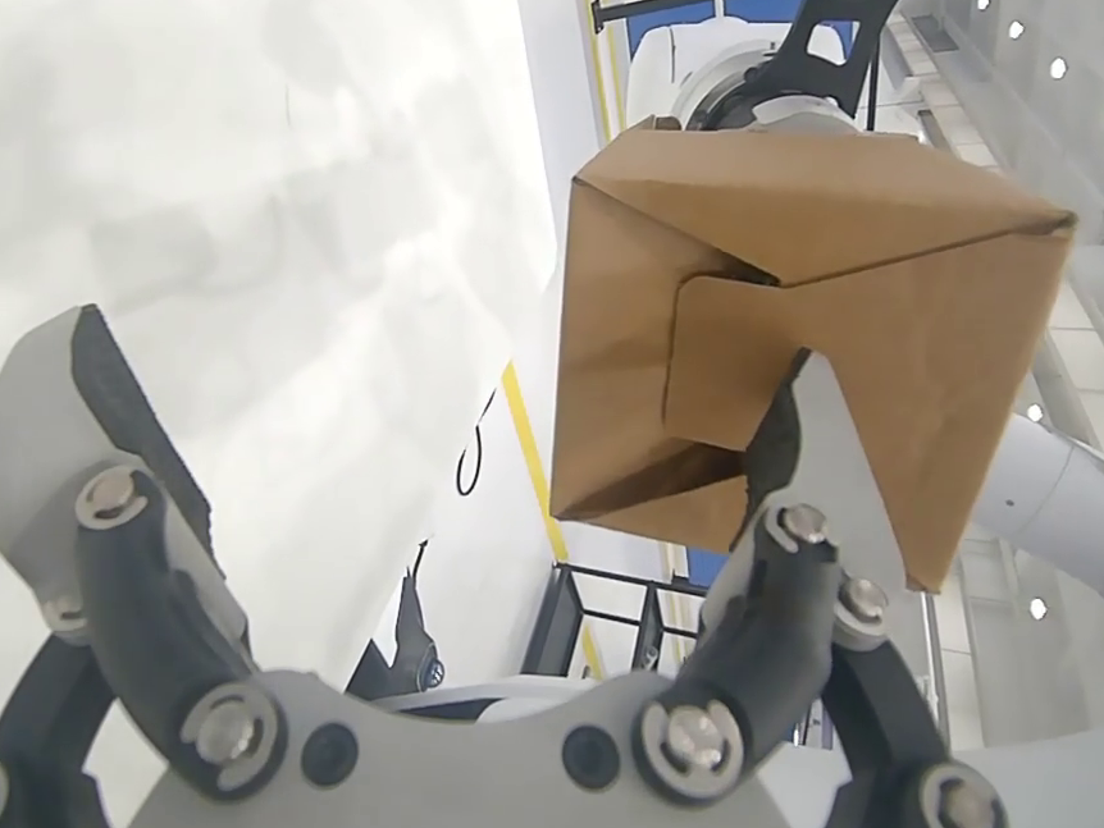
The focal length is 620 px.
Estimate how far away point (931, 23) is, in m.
5.913
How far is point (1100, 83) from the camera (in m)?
4.278
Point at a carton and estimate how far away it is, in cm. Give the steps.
Pixel: (836, 278)
Endpoints: (564, 297), (1020, 383)
Apparent size = sqrt((1020 - 564)^2 + (383 - 297)^2) = 464 px
True size: about 8.9 cm
Depth = focal length * true size / apparent size = 620 * 8.9 / 464 = 11.9 cm
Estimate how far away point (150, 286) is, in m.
0.232
